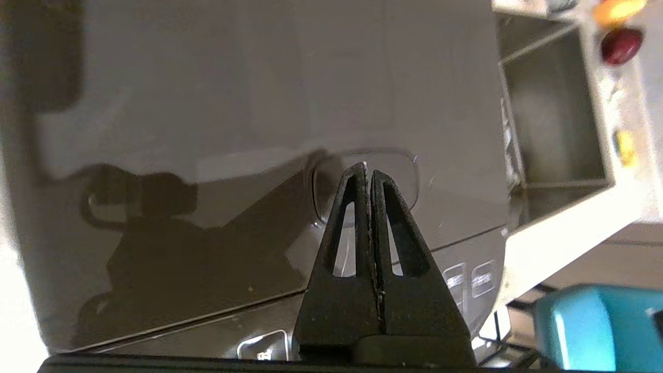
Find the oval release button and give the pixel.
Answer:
[402, 173]

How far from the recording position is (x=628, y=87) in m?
0.832

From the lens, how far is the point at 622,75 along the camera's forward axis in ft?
2.718
